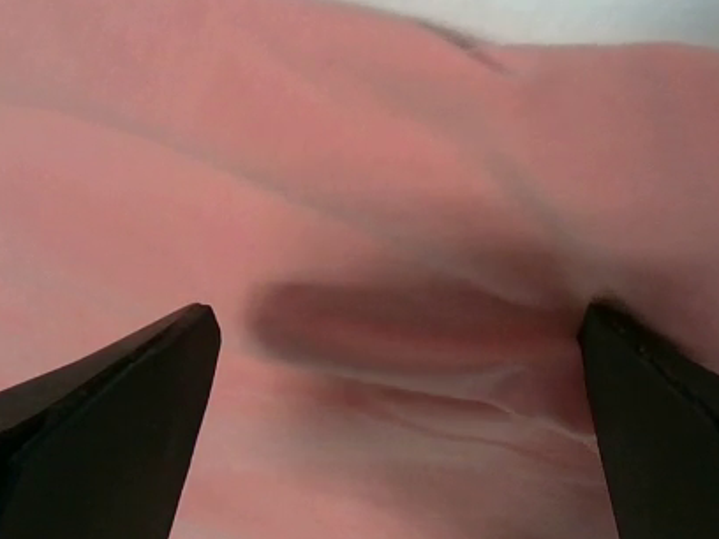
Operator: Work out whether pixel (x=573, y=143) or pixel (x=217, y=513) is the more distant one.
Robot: Pixel (x=217, y=513).
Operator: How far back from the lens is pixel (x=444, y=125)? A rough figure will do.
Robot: 0.14 meters.
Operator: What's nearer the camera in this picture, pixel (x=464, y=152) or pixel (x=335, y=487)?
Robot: Pixel (x=464, y=152).
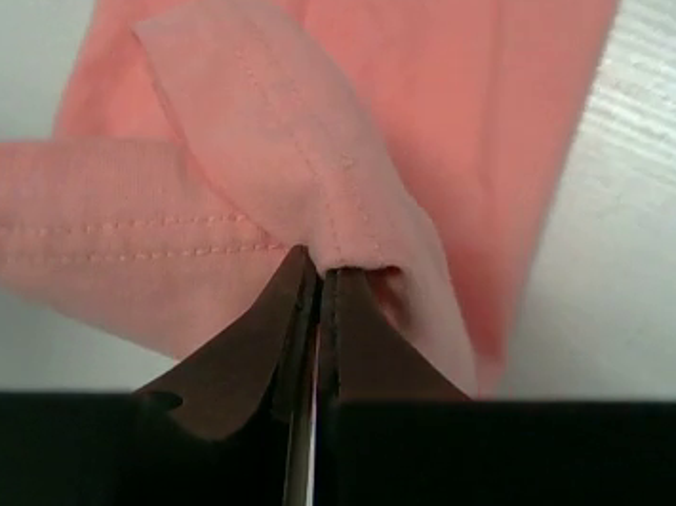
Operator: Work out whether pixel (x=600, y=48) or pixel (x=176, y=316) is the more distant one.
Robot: Pixel (x=600, y=48).
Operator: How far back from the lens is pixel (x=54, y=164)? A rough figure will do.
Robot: 0.16 meters.
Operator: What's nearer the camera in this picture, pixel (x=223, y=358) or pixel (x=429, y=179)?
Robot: Pixel (x=223, y=358).
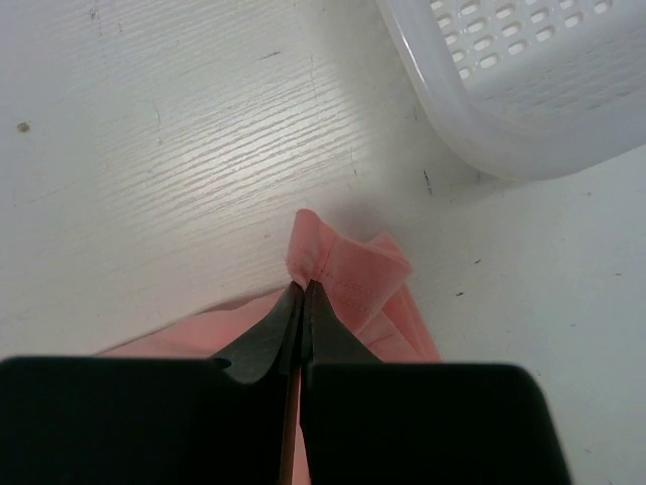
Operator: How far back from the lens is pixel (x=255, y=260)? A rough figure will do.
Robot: 0.23 meters.
